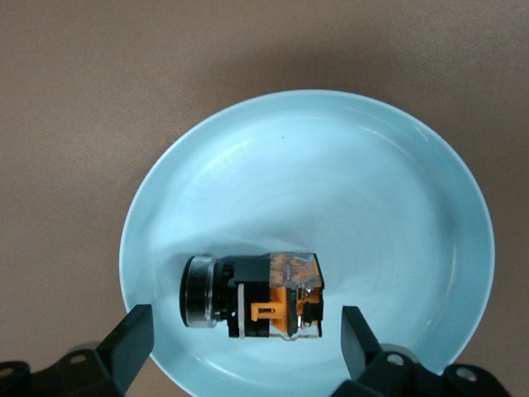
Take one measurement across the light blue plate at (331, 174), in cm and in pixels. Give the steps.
True size ≈ 17.9 cm
Edge pixels: (121, 243), (493, 243)
Size in the image = 493 - 121 = 372 px
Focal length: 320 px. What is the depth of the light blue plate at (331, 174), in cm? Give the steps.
Depth = focal length * true size / size in the image = 320 * 17.9 / 372 = 15.4 cm
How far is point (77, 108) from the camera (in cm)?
15.7
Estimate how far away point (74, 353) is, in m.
0.105
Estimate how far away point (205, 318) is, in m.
0.148
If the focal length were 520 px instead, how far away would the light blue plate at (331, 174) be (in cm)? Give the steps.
Depth = focal length * true size / size in the image = 520 * 17.9 / 372 = 25.0 cm
